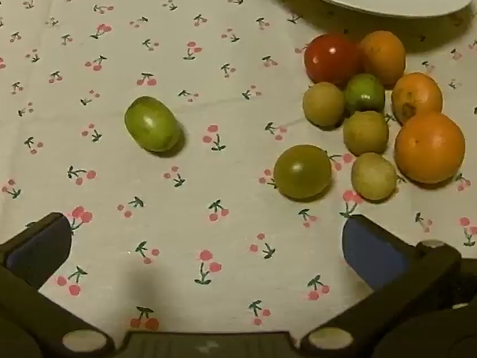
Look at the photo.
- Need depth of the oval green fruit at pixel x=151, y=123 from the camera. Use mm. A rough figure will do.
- 234 millimeters
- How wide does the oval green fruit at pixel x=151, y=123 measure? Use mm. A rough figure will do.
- 35 millimeters
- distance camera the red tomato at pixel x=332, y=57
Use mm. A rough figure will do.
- 255 millimeters
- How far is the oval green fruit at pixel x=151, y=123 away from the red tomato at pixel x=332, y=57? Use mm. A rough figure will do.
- 120 millimeters
